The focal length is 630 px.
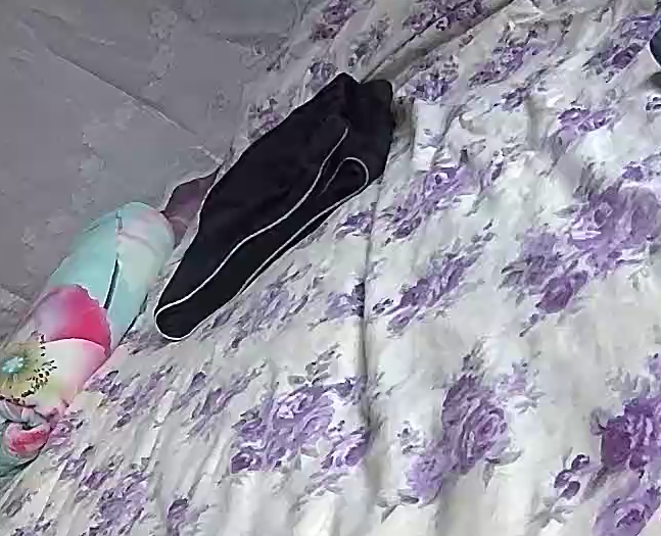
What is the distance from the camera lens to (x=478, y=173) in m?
0.338

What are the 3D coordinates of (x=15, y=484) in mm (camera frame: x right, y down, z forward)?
(-345, 237, 605)

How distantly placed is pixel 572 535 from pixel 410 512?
0.204ft

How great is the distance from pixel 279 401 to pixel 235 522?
74mm

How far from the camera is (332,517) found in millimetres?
204

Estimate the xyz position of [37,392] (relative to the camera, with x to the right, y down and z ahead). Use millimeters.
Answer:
(-316, 131, 620)

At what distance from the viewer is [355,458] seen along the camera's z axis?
0.739ft

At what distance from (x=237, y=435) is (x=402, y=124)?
333 millimetres

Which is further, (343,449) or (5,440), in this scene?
(5,440)

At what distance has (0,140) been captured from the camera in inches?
36.07

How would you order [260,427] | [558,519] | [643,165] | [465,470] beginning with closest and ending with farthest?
[558,519] → [465,470] → [643,165] → [260,427]

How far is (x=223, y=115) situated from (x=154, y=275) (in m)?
0.249

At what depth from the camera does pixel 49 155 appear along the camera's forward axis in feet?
3.046

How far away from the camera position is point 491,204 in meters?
0.298

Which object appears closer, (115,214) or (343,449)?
(343,449)

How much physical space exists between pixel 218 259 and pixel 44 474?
26.6 centimetres

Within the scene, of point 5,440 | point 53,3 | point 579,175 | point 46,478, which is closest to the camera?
point 579,175

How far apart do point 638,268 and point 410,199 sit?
215 millimetres

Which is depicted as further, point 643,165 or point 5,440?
point 5,440

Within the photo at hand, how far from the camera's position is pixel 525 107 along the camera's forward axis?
1.160ft

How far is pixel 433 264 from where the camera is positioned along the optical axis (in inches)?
11.78

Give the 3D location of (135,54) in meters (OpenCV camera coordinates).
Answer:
(-0.257, -0.314, 0.838)

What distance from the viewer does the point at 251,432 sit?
29.4cm
